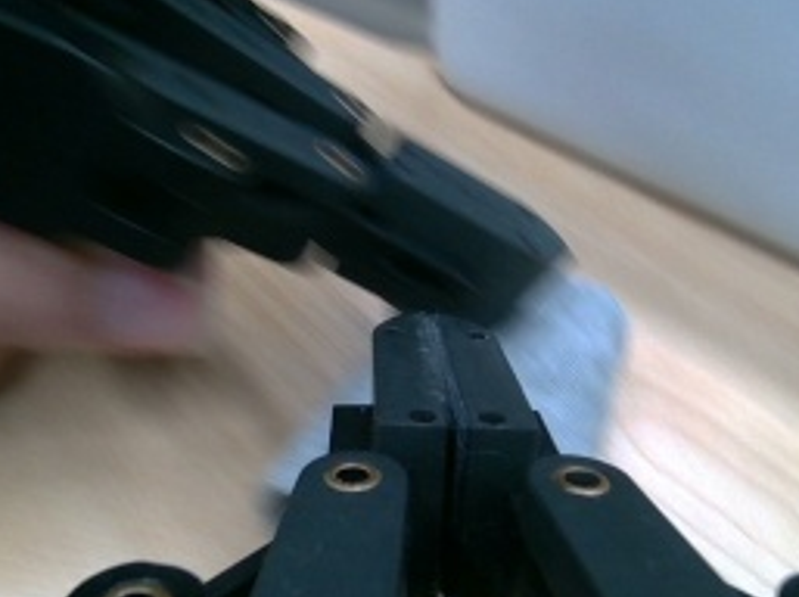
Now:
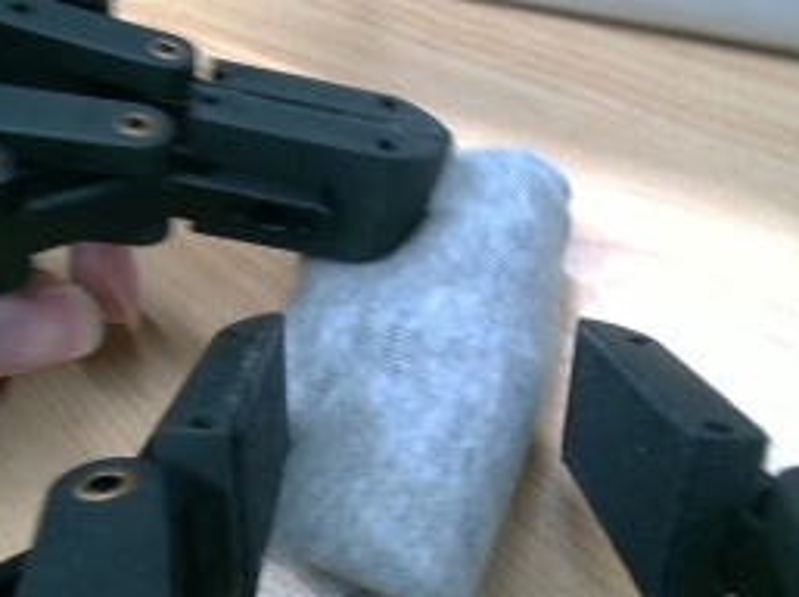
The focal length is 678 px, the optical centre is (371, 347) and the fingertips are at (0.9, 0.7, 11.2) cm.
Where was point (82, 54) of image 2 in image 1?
[279, 85]
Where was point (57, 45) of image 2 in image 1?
[262, 72]
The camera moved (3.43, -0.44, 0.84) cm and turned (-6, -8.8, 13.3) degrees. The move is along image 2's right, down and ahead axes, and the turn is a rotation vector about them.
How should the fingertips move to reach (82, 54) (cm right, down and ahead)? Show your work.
Same point in image 1: (279, 85)
Lens distortion: small
With the camera's turn undone = (279, 85) rotated by (6, 8.8, -13.3) degrees = (313, 23)
Disparity in x = 313 - 82 = 231 px
Pixels from centre = 313 - 371 = -58 px
Depth = (focal length * move right - pixels from centre * move ahead) / disparity = (678 * 3.43 - (-58) * 0.84) / 231 = (2325.54 - (-48.72)) / 231 = 2374.26 / 231 = 10.3 cm
Right of the camera = (x - centre x) * depth / focal length = (82 - 371) * 10.3 / 678 = -4.4 cm
Down from the camera = (y - centre y) * depth / focal length = (54 - 347) * 10.3 / 678 = -4.5 cm
Offset = (right, down, depth) - fingertips = (-4.4, -4.5, 10.3) - (0.9, 0.7, 11.2) = (-5.3, -5.2, -0.9) cm
Would closing now pinch that exact spot? no
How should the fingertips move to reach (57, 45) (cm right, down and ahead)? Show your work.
Same point in image 1: (262, 72)
Lens distortion: small
With the camera's turn undone = (262, 72) rotated by (6, 8.8, -13.3) degrees = (294, 14)
Disparity in x = 294 - 57 = 237 px
Pixels from centre = 294 - 371 = -77 px
Depth = (focal length * move right - pixels from centre * move ahead) / disparity = (678 * 3.43 - (-77) * 0.84) / 237 = (2325.54 - (-64.68)) / 237 = 2390.22 / 237 = 10.1 cm
Right of the camera = (x - centre x) * depth / focal length = (57 - 371) * 10.1 / 678 = -4.7 cm
Down from the camera = (y - centre y) * depth / focal length = (45 - 347) * 10.1 / 678 = -4.5 cm
Offset = (right, down, depth) - fingertips = (-4.7, -4.5, 10.1) - (0.9, 0.7, 11.2) = (-5.6, -5.2, -1.1) cm
Would closing now pinch that exact spot? no
